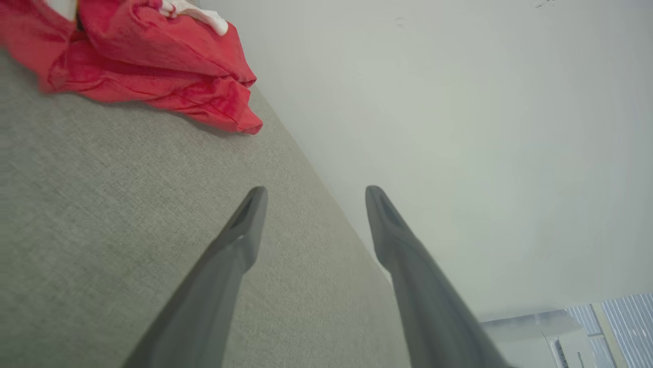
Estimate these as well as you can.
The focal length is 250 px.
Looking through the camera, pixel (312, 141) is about 65.5 centimeters away.
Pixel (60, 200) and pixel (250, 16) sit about 51.2 centimeters from each other.
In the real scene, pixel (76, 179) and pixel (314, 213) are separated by 27.8 centimeters, point to point.
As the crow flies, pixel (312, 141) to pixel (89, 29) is 53.2 centimeters.
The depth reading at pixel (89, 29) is 13.3 centimeters.
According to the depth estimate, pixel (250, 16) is 50.8 centimeters from the camera.
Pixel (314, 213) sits 37.8 centimeters from the camera.
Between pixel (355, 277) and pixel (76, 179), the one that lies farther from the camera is pixel (355, 277).
